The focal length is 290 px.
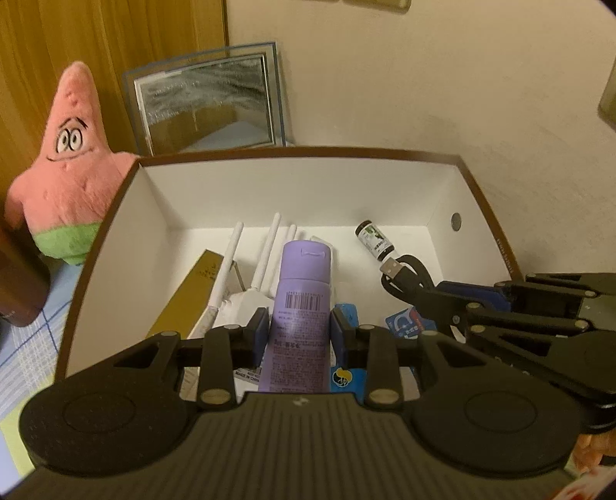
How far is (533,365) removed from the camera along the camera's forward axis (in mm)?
72

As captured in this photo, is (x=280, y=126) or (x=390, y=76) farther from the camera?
(x=280, y=126)

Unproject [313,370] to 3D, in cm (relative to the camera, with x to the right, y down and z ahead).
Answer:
(0.3, 5.7, 12.7)

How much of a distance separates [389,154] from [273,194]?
12.5 cm

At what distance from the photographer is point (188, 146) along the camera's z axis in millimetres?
368

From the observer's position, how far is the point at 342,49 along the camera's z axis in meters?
0.285

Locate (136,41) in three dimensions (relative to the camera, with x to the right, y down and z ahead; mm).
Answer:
(-234, -285, 263)

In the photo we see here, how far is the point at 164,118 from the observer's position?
0.330 m

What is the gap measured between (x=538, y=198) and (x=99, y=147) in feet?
1.641

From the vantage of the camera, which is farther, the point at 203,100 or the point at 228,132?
the point at 228,132

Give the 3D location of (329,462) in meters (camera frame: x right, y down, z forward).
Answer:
(0.004, 0.039, 0.042)

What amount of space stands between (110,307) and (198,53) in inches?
12.94

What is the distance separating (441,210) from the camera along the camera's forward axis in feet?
1.008

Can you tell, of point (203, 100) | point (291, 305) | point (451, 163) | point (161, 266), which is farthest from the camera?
point (203, 100)

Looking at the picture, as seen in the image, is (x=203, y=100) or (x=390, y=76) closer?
(x=390, y=76)

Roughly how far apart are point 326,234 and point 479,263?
0.176 metres

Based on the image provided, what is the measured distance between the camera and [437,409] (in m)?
0.053

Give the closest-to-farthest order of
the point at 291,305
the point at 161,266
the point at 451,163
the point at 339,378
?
the point at 291,305 < the point at 339,378 < the point at 451,163 < the point at 161,266

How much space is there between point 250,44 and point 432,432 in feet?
1.398

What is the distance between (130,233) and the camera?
0.238m

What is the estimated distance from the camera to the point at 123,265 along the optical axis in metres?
0.224

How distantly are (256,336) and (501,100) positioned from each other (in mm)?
293

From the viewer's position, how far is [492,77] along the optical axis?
19.7cm
